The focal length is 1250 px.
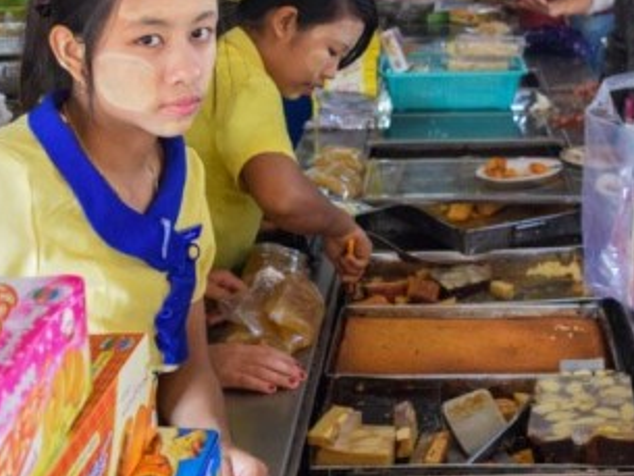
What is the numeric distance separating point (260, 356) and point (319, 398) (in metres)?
0.18

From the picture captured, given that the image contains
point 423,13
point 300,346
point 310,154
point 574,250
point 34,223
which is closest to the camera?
point 34,223

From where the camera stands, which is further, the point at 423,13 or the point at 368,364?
the point at 423,13

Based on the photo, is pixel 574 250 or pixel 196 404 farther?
pixel 574 250

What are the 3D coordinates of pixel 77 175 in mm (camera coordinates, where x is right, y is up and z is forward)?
(-324, 85, 1715)

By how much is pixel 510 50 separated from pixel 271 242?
7.33 ft

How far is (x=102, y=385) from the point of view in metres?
1.15

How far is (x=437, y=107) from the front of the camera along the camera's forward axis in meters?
4.87

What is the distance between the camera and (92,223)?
5.70ft

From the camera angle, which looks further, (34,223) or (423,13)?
(423,13)

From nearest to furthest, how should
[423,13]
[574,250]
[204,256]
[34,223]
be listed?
[34,223] → [204,256] → [574,250] → [423,13]

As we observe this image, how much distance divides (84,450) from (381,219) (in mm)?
2374

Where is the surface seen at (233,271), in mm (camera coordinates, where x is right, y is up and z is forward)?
(-185, -74, 2807)

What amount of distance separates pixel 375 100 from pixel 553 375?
2.43 m

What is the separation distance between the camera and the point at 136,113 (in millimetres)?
1753

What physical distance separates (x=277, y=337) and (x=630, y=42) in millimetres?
1865

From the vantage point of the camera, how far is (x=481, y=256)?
3.19 m

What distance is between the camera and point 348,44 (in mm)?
2855

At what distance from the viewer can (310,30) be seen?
2.76m

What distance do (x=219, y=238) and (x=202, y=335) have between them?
0.77 m

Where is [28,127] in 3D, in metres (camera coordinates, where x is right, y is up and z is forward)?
(-0.40, 0.15, 1.77)

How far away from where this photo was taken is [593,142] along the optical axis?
104 inches

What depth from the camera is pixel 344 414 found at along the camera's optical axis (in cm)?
220
